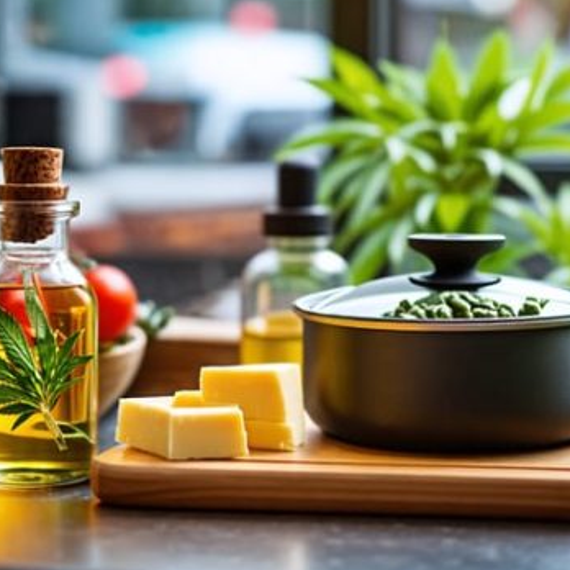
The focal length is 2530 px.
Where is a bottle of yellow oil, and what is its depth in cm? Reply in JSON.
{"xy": [25, 338], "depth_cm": 142.1}
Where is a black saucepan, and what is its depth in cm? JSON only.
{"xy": [485, 351], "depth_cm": 138.0}
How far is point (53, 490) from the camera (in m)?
1.43
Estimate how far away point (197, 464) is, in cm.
138.8
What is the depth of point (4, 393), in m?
1.40
